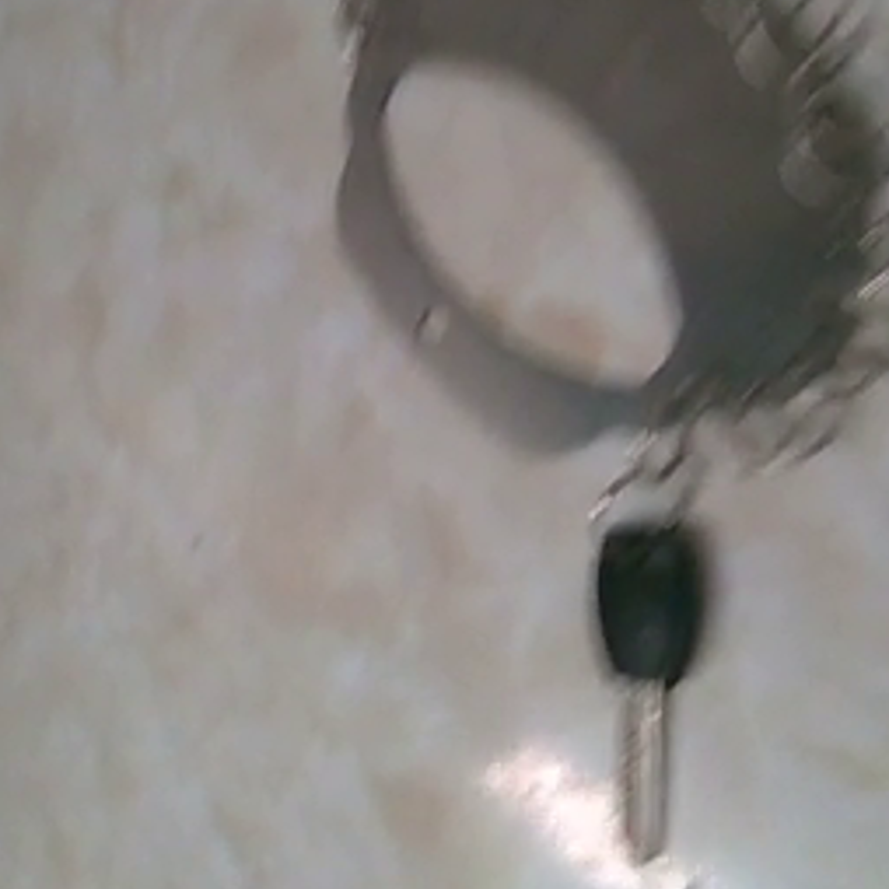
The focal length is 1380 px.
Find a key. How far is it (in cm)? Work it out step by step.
Position in the image: (645, 561)
Opposite edges: (651, 523), (651, 859)
Size in the image = 859 - 523 = 336 px
Physical size ≈ 7.1 cm
Distance = focal length · physical size / size in the image = 1380 · 7.1 / 336 = 29.2 cm
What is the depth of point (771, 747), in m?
0.278
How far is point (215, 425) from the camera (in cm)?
39.8
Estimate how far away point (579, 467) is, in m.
0.317
